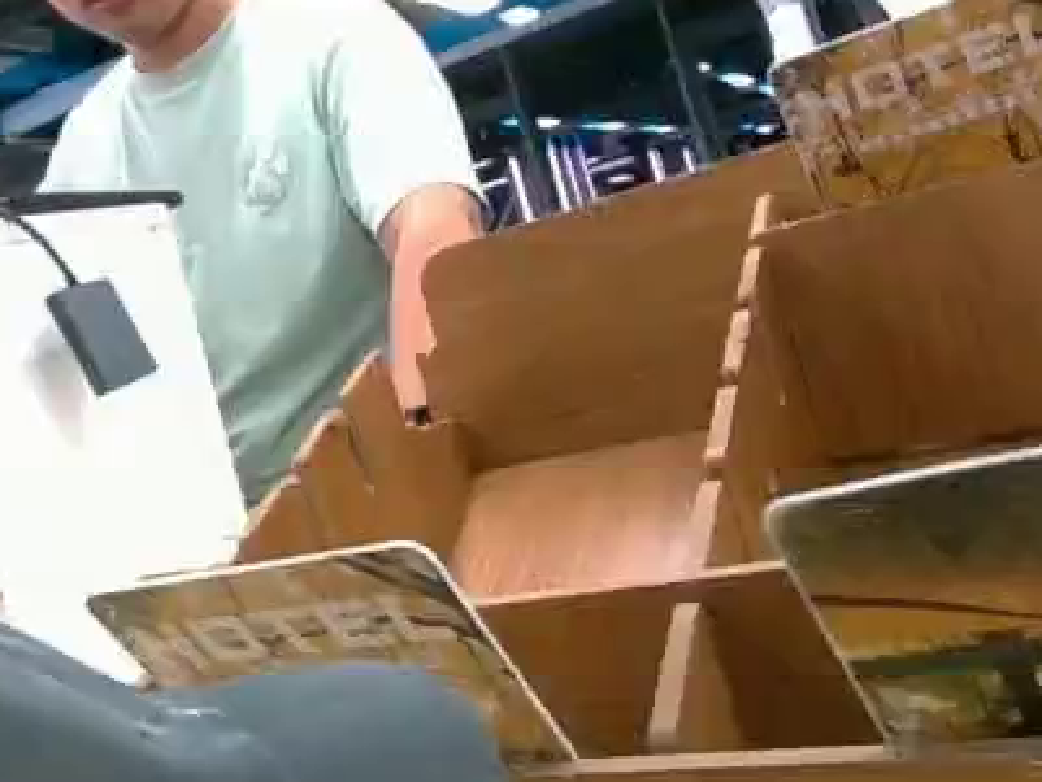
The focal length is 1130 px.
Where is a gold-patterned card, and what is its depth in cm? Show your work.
Pixel: (952, 94)
Edge pixels: (914, 20), (967, 175)
Size in the image = sqrt((967 - 914)**2 + (175 - 20)**2) = 164 px
True size ~ 3.3 cm
Distance from the camera = focal length * true size / size in the image = 1130 * 3.3 / 164 = 22.7 cm
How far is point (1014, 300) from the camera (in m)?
0.22
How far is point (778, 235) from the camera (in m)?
0.24
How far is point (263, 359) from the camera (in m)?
1.05
